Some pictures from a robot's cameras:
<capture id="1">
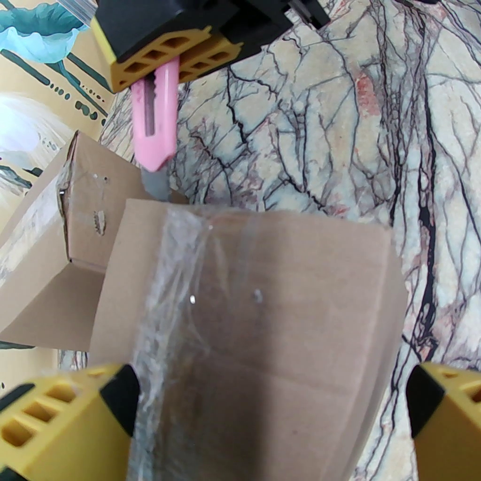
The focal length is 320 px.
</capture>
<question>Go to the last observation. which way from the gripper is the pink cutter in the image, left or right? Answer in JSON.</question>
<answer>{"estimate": "left"}</answer>
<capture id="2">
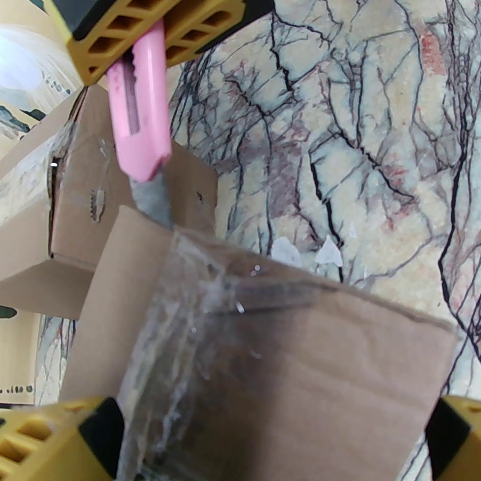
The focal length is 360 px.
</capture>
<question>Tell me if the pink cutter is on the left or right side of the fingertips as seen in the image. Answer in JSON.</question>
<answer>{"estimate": "left"}</answer>
